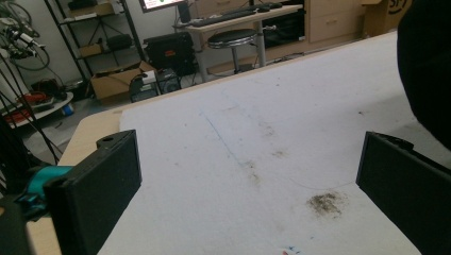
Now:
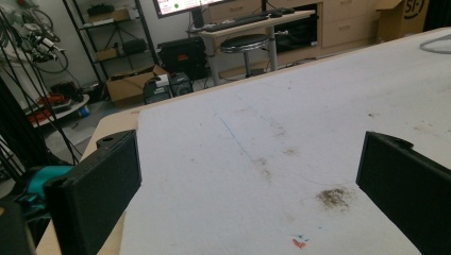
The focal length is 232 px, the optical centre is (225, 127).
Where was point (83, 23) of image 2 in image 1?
[64, 18]
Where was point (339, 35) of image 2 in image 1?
[326, 30]
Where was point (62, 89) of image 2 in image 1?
[43, 87]
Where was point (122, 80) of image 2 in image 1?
[108, 77]
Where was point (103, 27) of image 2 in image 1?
[86, 21]
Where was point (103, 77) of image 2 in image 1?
[88, 73]
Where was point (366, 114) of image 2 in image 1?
[356, 111]
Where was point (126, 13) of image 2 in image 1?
[109, 7]
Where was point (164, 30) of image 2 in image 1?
[150, 25]
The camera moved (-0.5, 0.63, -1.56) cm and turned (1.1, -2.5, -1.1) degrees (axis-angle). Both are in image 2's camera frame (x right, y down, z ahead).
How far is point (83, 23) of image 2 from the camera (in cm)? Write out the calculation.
Match in image 1: (64, 18)
Lens distortion: small
Without the rotation = (64, 18) rotated by (-1.1, 2.5, 1.1) degrees = (82, 24)
Shift in x = 82 − 83 = -1 px, too small to triangulate
Depth by eye ≈ 266.5 cm
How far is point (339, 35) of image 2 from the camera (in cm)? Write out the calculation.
Match in image 1: (326, 30)
Lens distortion: small
Without the rotation = (326, 30) rotated by (-1.1, 2.5, 1.1) degrees = (339, 35)
Shift in x = 339 − 339 = 0 px, too small to triangulate
Depth by eye ≈ 274.7 cm
